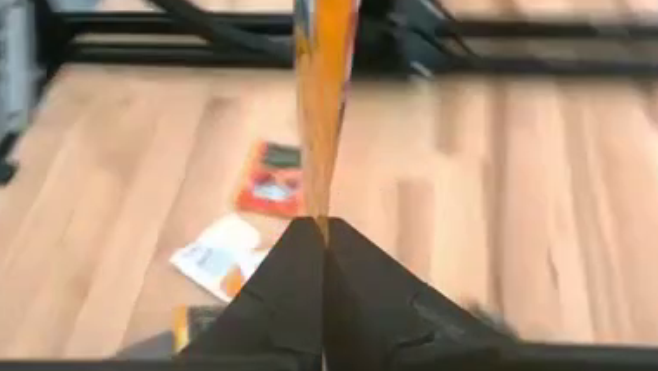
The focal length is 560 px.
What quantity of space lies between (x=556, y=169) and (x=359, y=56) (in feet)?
0.710

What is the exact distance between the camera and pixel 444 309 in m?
0.072

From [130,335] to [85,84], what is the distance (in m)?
0.314

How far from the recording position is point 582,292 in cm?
44.5

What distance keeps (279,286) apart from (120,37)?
2.096ft

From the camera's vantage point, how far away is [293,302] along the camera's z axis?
71 millimetres

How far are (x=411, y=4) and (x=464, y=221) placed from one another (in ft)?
0.789

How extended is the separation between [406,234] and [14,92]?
1.421 feet

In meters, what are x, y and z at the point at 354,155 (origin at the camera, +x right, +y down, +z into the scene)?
(0.022, -0.029, 0.530)

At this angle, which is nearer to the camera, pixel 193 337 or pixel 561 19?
pixel 193 337

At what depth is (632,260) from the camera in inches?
18.06

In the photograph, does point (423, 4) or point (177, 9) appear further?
point (423, 4)

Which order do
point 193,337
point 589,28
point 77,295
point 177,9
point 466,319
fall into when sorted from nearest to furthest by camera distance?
1. point 466,319
2. point 193,337
3. point 77,295
4. point 177,9
5. point 589,28

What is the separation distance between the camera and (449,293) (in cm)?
44.8

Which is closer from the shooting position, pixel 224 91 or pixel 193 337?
pixel 193 337

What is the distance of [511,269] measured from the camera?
45.8 centimetres

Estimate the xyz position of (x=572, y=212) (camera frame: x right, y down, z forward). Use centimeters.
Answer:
(19.7, 2.1, 48.6)

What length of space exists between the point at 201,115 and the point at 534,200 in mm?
322

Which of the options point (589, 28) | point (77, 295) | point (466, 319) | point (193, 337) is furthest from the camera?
point (589, 28)

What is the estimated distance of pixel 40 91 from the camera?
605mm

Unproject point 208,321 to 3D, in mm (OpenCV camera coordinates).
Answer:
(-93, 104, 430)

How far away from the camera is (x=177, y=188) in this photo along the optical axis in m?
0.516

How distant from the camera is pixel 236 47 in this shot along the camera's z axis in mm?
584
